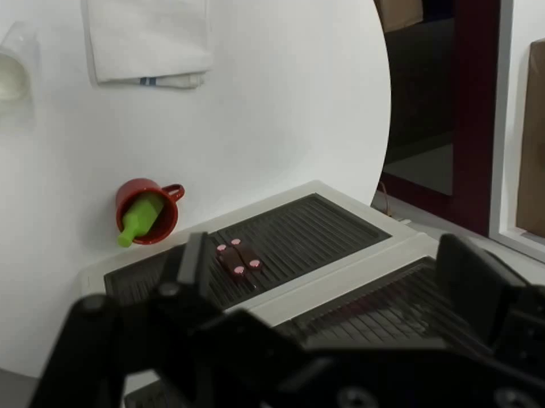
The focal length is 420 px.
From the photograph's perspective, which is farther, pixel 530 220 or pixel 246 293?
pixel 530 220

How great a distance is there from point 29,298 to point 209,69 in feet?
1.509

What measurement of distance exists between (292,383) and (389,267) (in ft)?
1.563

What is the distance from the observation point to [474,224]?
3.676 feet

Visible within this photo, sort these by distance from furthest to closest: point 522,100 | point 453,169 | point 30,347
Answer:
point 453,169, point 522,100, point 30,347

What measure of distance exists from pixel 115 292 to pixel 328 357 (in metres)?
0.562

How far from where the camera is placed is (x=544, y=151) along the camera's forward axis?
3.152 feet

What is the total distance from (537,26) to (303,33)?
0.553 m

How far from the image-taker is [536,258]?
101.1 cm

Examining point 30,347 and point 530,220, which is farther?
point 530,220

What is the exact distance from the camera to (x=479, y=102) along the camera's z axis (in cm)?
100.4

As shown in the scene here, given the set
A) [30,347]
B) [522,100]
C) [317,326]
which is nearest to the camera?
[317,326]

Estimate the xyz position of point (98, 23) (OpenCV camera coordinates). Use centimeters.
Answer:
(-23.7, -24.6, 55.4)

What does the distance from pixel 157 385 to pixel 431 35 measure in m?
1.193

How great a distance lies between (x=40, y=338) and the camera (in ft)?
2.180

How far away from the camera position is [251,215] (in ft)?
2.331

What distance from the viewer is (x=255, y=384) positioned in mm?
81

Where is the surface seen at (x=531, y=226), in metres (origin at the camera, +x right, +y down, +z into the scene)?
(0.619, 0.054, 1.047)

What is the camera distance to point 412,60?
1.340 meters

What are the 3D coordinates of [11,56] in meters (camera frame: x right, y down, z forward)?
(-0.342, -0.193, 0.524)

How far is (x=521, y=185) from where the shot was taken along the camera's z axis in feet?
3.384

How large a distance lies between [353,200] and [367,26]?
0.995 feet
